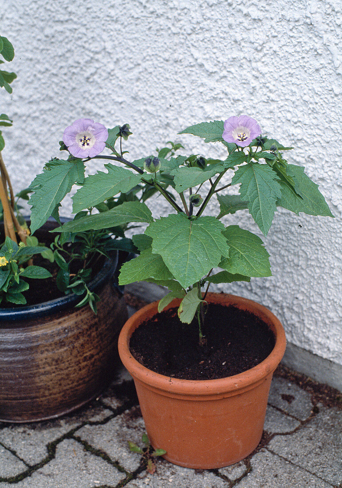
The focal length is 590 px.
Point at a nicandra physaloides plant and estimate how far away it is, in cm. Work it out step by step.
Pixel: (189, 220)
Endpoints: (35, 190), (330, 215)
Apparent span = √((330 - 35)² + (215 - 190)²) = 296 px
Actual span ≈ 44.0 cm
Depth = focal length · actual span / apparent span = 590 · 44.0 / 296 = 87.7 cm
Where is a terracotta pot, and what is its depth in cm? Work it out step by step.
Pixel: (205, 403)
Endpoints: (165, 457), (273, 315)
Apparent span = √((273 - 165)² + (457 - 315)²) = 178 px
Actual span ≈ 28.9 cm
Depth = focal length · actual span / apparent span = 590 · 28.9 / 178 = 95.8 cm
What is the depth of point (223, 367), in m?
0.959
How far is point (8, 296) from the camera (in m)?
1.032
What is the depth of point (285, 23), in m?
1.020
